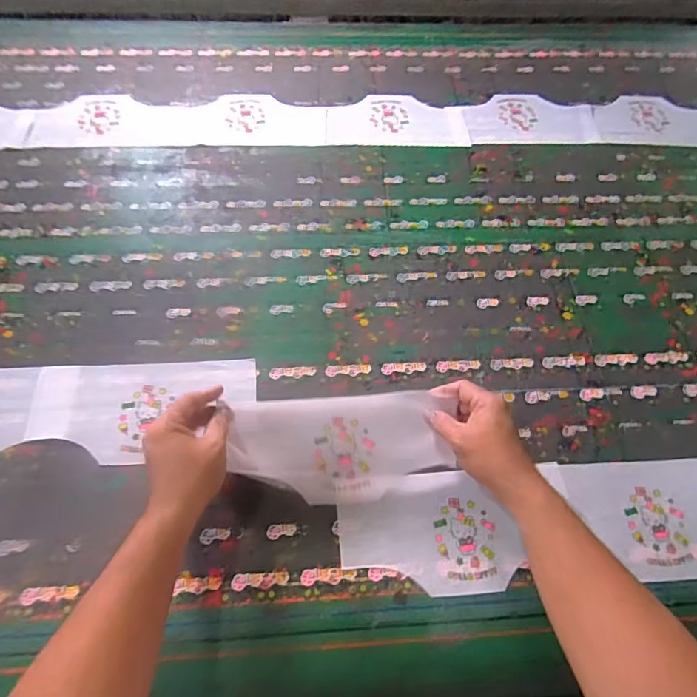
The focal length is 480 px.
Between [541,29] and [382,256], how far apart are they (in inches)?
30.42

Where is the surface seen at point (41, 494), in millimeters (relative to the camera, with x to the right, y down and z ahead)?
(-366, 174, 570)

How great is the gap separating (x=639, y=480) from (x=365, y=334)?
0.40 m

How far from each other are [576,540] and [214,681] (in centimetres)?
39.0

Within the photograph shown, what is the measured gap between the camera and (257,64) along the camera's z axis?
38.43 inches

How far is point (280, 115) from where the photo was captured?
0.91m

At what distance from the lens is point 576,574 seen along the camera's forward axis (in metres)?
0.42

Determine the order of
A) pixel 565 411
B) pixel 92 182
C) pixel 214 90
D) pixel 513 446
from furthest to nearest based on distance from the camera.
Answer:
pixel 214 90, pixel 92 182, pixel 565 411, pixel 513 446

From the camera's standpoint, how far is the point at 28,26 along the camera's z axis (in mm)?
1054

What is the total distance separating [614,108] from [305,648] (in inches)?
42.67

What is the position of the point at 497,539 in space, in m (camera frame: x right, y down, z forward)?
(0.176, 0.226, 0.567)

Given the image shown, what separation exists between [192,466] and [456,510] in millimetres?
314

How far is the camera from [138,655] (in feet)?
1.29

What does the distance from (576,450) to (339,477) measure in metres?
0.31

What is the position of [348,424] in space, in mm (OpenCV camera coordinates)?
(0, 92, 583)

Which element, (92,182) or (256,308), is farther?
(92,182)

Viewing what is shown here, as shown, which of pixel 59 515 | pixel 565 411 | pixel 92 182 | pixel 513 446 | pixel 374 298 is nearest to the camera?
pixel 513 446

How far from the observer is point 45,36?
3.332 ft

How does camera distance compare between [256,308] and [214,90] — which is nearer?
[256,308]

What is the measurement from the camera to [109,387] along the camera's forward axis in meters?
0.64

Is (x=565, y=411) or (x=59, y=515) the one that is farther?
(x=565, y=411)

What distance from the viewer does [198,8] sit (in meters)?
1.53

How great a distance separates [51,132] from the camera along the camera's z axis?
0.87 metres
